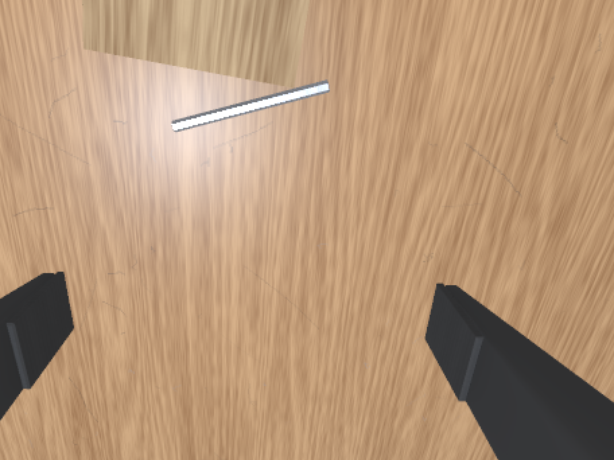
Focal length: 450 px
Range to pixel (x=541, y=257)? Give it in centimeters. It's 22.9 centimeters away.
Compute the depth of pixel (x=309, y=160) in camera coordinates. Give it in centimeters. Pixel (x=309, y=160) sits about 20.5 centimeters away.
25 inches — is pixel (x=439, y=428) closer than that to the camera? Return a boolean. True
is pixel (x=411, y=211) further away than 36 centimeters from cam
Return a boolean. False
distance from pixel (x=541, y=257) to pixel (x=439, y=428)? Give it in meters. Approximately 0.118 meters.
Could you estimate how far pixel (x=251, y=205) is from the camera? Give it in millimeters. That's 211 millimeters.
